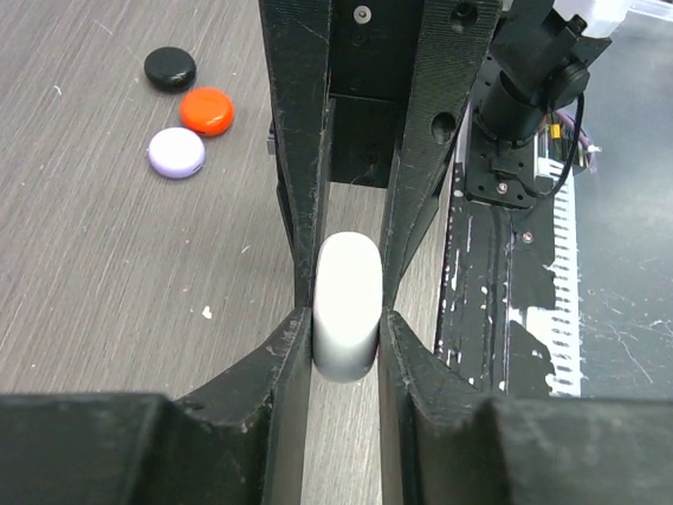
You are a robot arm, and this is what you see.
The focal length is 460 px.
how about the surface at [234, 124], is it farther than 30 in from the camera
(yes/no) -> no
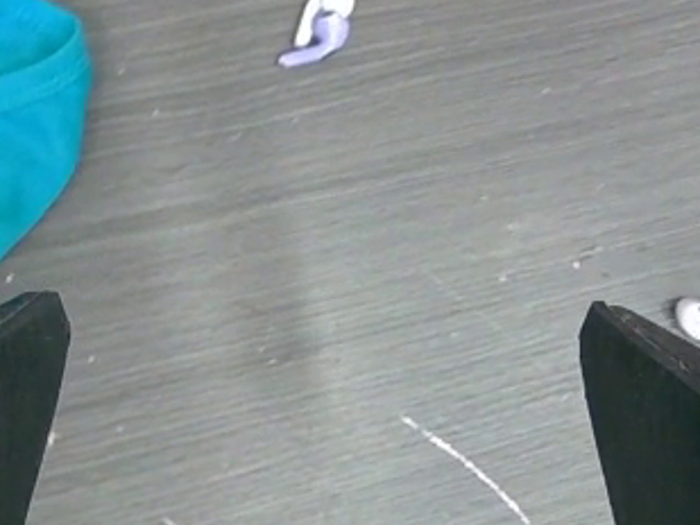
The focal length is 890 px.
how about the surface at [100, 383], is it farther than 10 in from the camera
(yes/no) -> yes
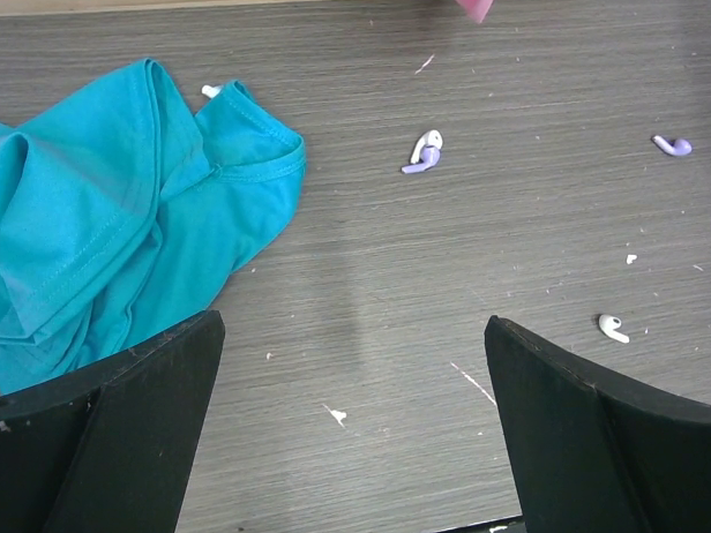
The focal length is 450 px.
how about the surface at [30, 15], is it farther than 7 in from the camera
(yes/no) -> yes
